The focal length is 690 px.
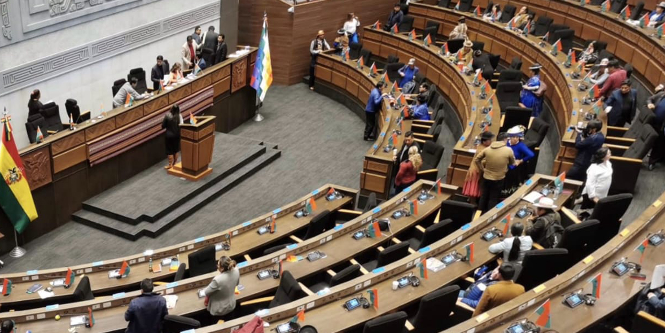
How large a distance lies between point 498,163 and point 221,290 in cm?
337

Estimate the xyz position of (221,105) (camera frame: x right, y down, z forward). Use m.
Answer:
(-1.82, -1.00, 11.33)

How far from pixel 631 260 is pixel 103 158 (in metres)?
6.47

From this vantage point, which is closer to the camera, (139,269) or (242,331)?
(242,331)

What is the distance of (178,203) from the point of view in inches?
356

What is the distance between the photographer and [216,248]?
22.8 feet

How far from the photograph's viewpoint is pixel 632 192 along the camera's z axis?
7623mm

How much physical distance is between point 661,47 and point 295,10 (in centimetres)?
663

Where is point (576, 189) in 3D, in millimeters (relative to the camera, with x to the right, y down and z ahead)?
(2520, 237, 7119)

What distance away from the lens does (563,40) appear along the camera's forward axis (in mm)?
12252

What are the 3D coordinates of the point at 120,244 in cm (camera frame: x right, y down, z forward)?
(-255, 94, 834)

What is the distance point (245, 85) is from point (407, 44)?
11.7 ft

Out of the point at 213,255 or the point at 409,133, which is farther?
the point at 409,133

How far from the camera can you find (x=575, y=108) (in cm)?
882

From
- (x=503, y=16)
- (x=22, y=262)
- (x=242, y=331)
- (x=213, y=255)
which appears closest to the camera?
(x=242, y=331)

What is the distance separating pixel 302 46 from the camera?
13.9 metres

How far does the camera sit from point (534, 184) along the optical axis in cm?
728

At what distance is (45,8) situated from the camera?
9700mm

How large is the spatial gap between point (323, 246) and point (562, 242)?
7.35 ft

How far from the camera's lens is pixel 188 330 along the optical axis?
518 cm

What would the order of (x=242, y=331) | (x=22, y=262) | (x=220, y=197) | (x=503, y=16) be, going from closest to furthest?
1. (x=242, y=331)
2. (x=22, y=262)
3. (x=220, y=197)
4. (x=503, y=16)

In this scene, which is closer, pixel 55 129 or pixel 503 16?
pixel 55 129

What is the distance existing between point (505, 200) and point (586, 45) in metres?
6.63
